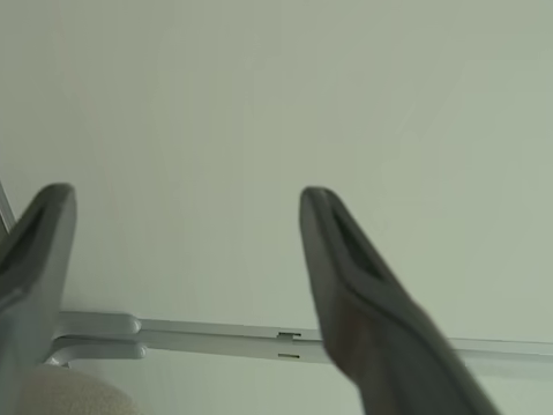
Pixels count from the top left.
Query: What depth does the camera see the wall panel at (x=411, y=6) at? Give it in meters. No need to be exact.
Result: Approximately 0.58 meters
Query: How far is point (x=132, y=313) from where the picture was taken? Give it in meters. No need to be exact.
Result: Approximately 0.92 meters
Query: Is point (x=116, y=301) located more distant from the camera compared to point (x=355, y=266)? Yes or no?
Result: Yes
Query: Quick one: depth of point (x=345, y=268)? Give it in meters. No need to be exact.
Result: Approximately 0.09 meters
Query: How far does the wall panel at (x=411, y=6) sit from point (x=345, y=268)? Give it in meters. No need to be exact.
Result: Approximately 0.55 meters
Query: Estimate how far from the lens point (x=380, y=22) is. Give it in meters. No need to be exact.
Result: Approximately 0.59 meters
Query: What's the distance from my viewpoint to point (x=471, y=224)? Give it in meters. No need to be exact.
Result: Approximately 0.76 meters
